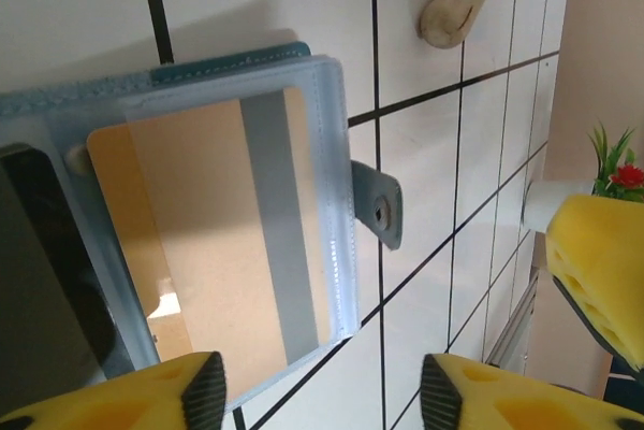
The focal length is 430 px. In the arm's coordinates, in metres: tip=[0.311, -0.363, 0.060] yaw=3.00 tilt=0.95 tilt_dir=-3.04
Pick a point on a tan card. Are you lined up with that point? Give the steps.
Tan card: pixel (201, 235)
Spot straight below the gripper: (214, 323)
Offset right in the picture ~ -0.003 m
Offset up in the picture ~ 0.025 m
Picture right, in the arm's axes = (cos(yaw), sin(yaw)) = (cos(3.00), sin(3.00)) = (-0.990, 0.141)
Picture up, in the arm's axes = (-sin(yaw), cos(yaw)) = (-0.141, -0.990)
Move = offset right * picture right + offset up * picture up = -0.003 * (-0.990, 0.141) + 0.025 * (-0.141, -0.990) = (-0.001, -0.025) m
New position = tip + move = (0.311, -0.363) + (-0.001, -0.025) = (0.310, -0.388) m
Distance to move = sqrt((-0.001)**2 + (-0.025)**2) = 0.025 m
Lined up (within 0.02 m)? 0.025 >= 0.02, so no
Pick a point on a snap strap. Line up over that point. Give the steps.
Snap strap: pixel (377, 208)
Spot straight below the gripper: (214, 323)
Offset right in the picture ~ 0.056 m
Offset up in the picture ~ 0.023 m
Picture right, in the arm's axes = (cos(yaw), sin(yaw)) = (cos(3.00), sin(3.00)) = (-0.990, 0.141)
Picture up, in the arm's axes = (-sin(yaw), cos(yaw)) = (-0.141, -0.990)
Move = offset right * picture right + offset up * picture up = 0.056 * (-0.990, 0.141) + 0.023 * (-0.141, -0.990) = (-0.059, -0.015) m
New position = tip + move = (0.311, -0.363) + (-0.059, -0.015) = (0.252, -0.378) m
Distance to move = sqrt((-0.059)**2 + (-0.015)**2) = 0.061 m
Lined up to begin with (within 0.02 m)? 0.061 >= 0.02, so no
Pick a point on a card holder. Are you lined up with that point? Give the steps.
Card holder: pixel (330, 151)
Spot straight below the gripper: (214, 323)
Offset right in the picture ~ 0.040 m
Offset up in the picture ~ 0.043 m
Picture right, in the arm's axes = (cos(yaw), sin(yaw)) = (cos(3.00), sin(3.00)) = (-0.990, 0.141)
Picture up, in the arm's axes = (-sin(yaw), cos(yaw)) = (-0.141, -0.990)
Move = offset right * picture right + offset up * picture up = 0.040 * (-0.990, 0.141) + 0.043 * (-0.141, -0.990) = (-0.046, -0.037) m
New position = tip + move = (0.311, -0.363) + (-0.046, -0.037) = (0.265, -0.400) m
Distance to move = sqrt((-0.046)**2 + (-0.037)**2) = 0.059 m
Lined up (within 0.02 m)? 0.059 >= 0.02, so no
